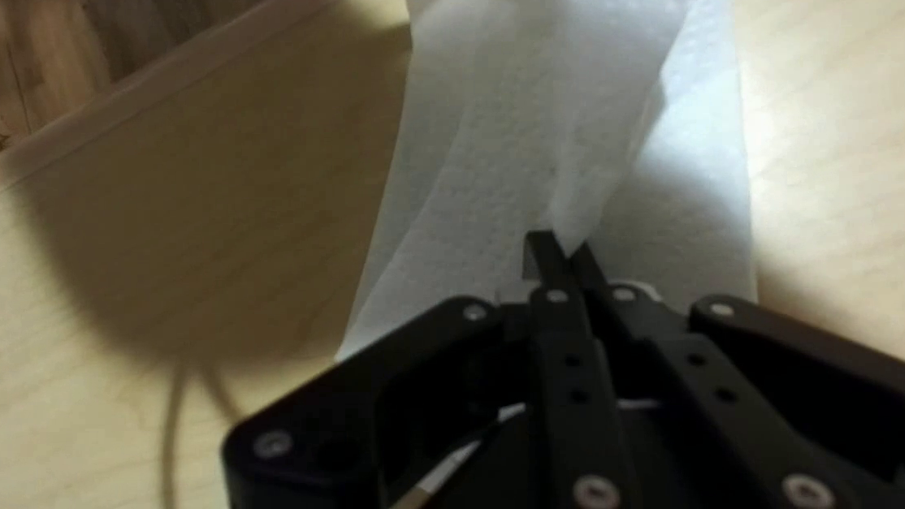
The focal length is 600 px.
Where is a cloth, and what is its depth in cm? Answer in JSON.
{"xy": [497, 153], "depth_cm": 17.4}
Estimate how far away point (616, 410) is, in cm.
8.7
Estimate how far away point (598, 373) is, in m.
0.095
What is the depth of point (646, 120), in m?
0.168
